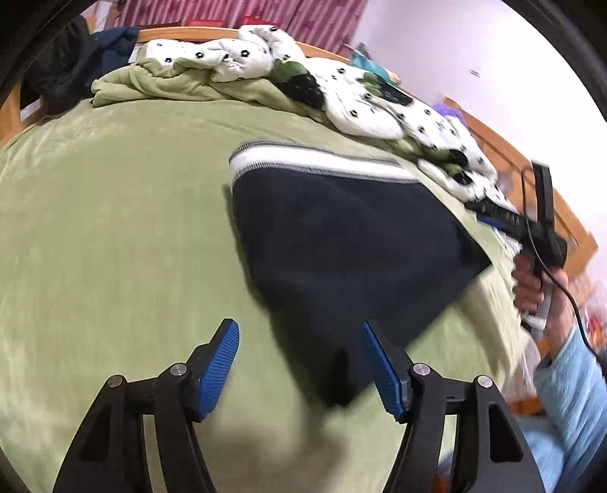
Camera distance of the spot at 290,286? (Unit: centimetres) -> Around 18.3 centimetres.
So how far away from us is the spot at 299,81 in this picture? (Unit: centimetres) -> Depth: 53.0 centimetres.
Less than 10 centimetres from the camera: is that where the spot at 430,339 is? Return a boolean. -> False
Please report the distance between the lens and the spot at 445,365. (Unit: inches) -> The depth is 8.8 inches.
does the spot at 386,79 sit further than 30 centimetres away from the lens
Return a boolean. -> True
